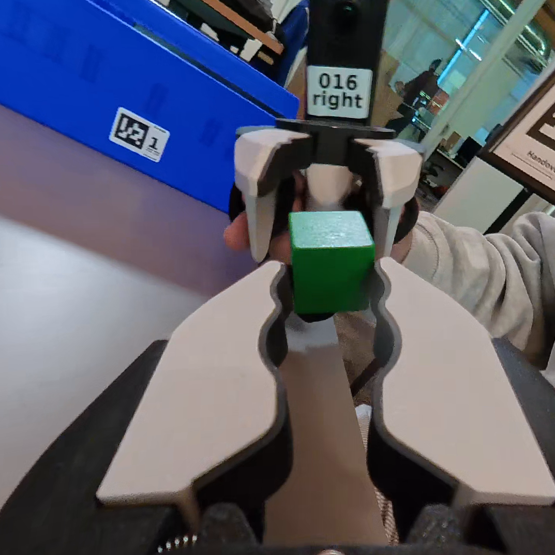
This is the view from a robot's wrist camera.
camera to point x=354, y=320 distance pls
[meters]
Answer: The camera is 0.546 m from point x=354, y=320.
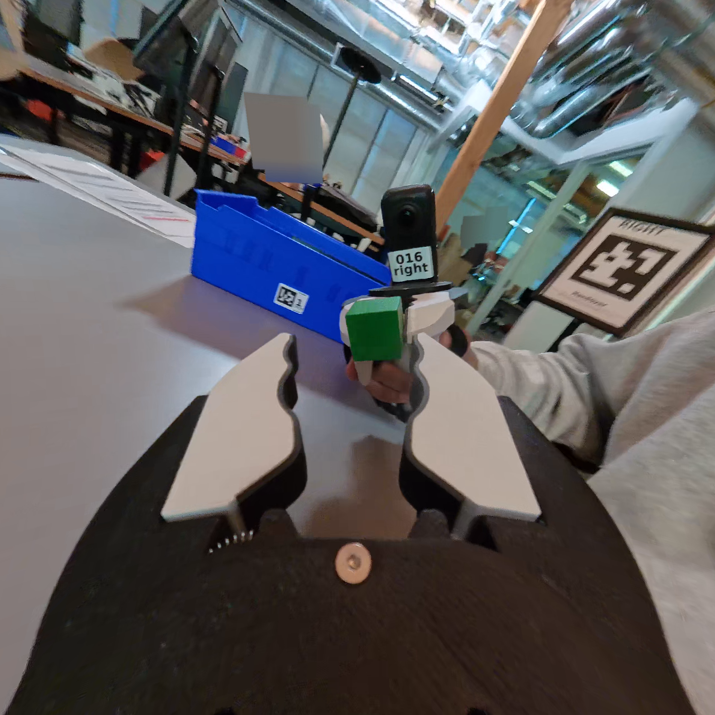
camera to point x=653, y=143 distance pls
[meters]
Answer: The camera is 2.442 m from point x=653, y=143.
